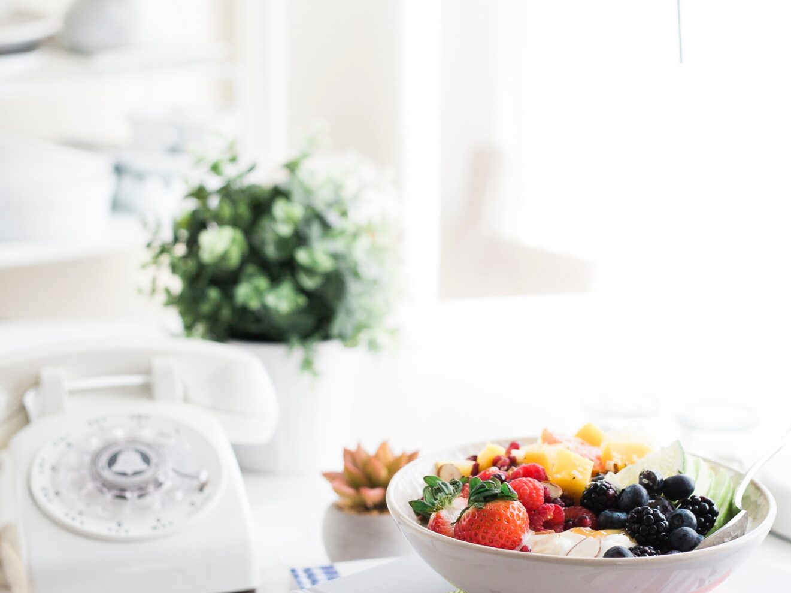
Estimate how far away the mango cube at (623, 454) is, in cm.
92.8
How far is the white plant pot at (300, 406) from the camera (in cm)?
131.2
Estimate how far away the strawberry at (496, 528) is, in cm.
78.0
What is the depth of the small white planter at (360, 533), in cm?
106.0
